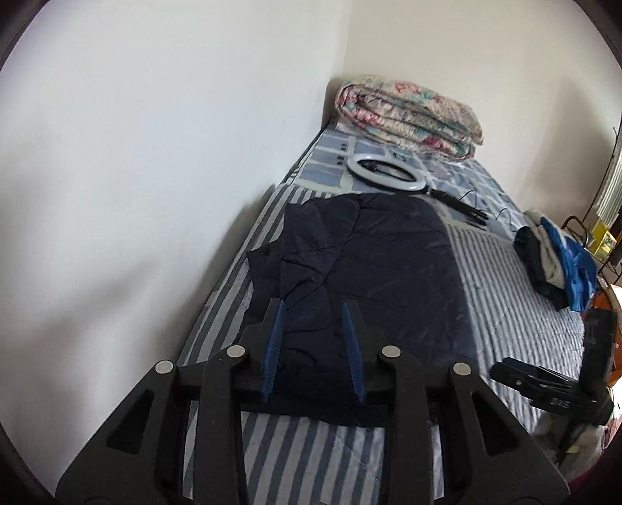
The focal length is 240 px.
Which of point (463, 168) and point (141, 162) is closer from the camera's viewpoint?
point (141, 162)

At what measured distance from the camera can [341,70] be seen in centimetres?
112.6

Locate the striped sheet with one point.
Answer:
(517, 310)

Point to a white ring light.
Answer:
(386,175)

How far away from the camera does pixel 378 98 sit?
86.0 cm

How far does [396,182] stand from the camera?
0.62 m

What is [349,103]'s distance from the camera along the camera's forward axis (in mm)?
885

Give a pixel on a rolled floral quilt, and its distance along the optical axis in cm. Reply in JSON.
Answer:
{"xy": [408, 113], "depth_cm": 88.2}

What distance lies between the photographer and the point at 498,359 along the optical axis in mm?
276

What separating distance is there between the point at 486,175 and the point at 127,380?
156.8 cm

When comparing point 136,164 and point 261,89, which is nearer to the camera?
point 136,164

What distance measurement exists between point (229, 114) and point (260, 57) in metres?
0.11

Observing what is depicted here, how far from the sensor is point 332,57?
76.9cm

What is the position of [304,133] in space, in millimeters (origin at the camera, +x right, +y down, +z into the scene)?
(-18, -364, 720)

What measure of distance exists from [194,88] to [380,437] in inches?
15.60

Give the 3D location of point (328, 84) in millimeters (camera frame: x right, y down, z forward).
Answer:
(79, -699, 874)

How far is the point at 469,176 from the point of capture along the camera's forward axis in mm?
937

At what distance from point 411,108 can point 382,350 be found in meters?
1.09

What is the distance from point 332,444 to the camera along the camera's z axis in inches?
7.25

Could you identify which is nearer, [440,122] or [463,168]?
[440,122]
